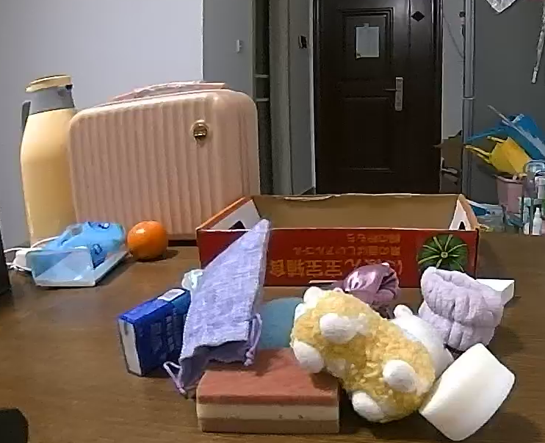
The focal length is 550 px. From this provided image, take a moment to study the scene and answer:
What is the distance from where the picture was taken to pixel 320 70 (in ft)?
16.28

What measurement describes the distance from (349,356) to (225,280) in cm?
13.2

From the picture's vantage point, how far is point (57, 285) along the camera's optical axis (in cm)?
70.7

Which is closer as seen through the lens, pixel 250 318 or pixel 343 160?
pixel 250 318

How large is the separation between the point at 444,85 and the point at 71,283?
4513mm

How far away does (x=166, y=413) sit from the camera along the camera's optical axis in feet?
1.26

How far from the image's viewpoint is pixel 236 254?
17.60 inches

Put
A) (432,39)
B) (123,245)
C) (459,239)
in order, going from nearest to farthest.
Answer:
(459,239)
(123,245)
(432,39)

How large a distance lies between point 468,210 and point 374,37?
14.559 feet

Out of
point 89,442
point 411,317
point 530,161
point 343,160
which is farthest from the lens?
point 343,160

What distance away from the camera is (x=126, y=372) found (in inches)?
17.80

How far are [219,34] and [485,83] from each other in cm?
158.6

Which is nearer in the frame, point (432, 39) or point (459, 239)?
point (459, 239)

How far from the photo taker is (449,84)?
4.63 meters

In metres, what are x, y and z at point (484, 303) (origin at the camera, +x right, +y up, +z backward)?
(0.173, -0.065, -0.422)

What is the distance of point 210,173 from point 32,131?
373mm

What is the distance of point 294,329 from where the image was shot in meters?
0.35

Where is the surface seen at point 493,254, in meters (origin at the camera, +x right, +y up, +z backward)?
(0.295, -0.039, -0.693)

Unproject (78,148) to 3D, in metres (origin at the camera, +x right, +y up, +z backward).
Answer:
(-0.323, 0.130, -0.865)

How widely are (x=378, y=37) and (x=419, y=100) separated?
69.0 centimetres

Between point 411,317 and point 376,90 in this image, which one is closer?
point 411,317

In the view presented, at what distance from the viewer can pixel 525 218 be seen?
7.438ft

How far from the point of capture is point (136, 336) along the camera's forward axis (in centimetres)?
43.3
